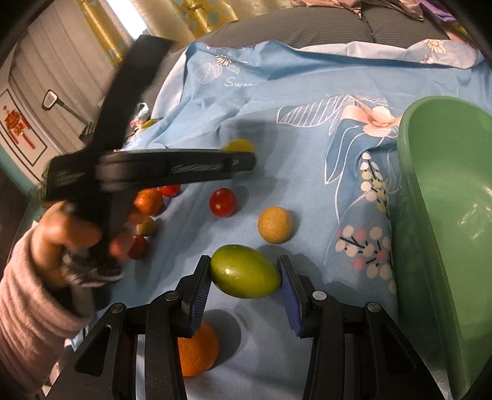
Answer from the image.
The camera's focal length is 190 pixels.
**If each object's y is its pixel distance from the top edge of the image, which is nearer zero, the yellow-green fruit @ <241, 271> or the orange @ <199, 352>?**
The yellow-green fruit

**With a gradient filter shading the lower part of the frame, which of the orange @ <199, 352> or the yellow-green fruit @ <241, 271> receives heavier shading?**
The orange

